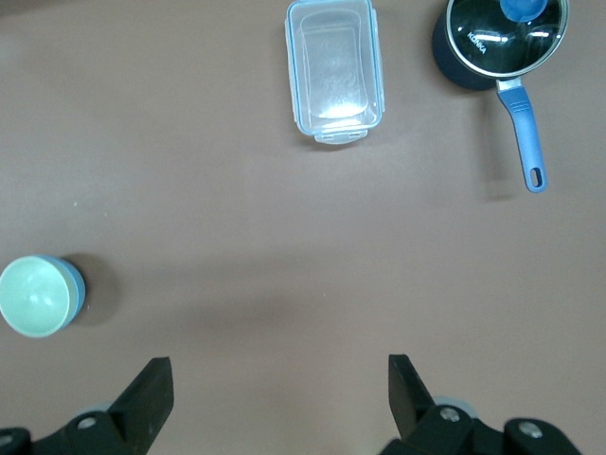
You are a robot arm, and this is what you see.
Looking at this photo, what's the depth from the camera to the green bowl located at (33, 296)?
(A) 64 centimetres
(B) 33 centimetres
A
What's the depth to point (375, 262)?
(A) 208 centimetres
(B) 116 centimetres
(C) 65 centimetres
C
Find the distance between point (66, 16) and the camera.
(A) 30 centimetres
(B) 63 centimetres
B
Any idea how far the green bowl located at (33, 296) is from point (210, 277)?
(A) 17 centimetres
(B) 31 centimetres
B
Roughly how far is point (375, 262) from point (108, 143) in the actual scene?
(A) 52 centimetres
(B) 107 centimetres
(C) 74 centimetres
A
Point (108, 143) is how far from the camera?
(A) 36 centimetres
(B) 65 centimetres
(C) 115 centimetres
B
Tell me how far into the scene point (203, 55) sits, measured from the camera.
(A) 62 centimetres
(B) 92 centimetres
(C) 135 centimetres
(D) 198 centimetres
A
